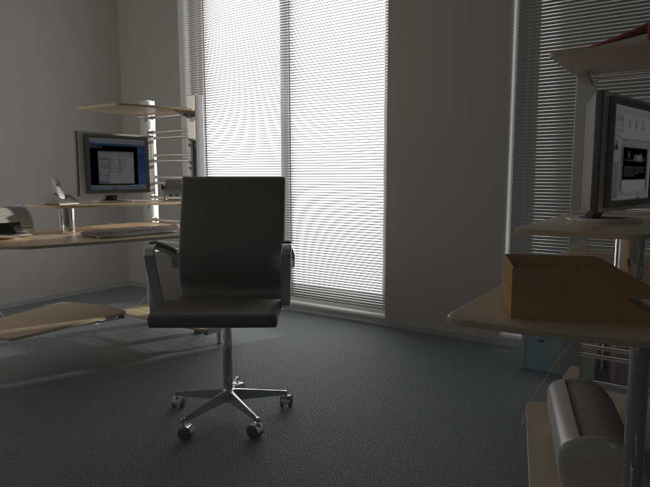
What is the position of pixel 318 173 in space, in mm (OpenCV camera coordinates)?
(-50, -526, 4221)

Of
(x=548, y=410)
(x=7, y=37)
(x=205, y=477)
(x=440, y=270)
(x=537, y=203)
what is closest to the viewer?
(x=548, y=410)

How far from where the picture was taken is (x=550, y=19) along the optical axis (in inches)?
127

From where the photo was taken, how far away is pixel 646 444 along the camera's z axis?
5.19ft

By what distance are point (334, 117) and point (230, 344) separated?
232 cm

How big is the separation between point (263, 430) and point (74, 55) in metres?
4.01

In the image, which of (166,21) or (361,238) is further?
(166,21)

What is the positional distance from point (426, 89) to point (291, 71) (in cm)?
126

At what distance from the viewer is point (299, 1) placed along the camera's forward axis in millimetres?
4299

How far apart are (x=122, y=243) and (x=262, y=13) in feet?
8.28

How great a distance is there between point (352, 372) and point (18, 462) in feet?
5.23

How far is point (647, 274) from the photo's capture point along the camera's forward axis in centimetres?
181

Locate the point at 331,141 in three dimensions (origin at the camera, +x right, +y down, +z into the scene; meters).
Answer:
(0.04, -0.75, 4.12)

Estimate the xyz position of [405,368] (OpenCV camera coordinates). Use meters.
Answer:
(0.44, 0.69, 3.08)

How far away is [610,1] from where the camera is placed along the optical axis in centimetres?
306

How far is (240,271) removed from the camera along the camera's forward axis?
8.48 feet

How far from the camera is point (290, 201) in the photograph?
14.9ft

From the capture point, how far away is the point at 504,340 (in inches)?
137

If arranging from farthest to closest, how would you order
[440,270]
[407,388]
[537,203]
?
[440,270] → [537,203] → [407,388]

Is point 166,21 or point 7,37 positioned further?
point 166,21

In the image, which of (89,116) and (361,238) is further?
(89,116)

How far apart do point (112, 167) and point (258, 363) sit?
148 cm

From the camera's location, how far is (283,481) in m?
1.94
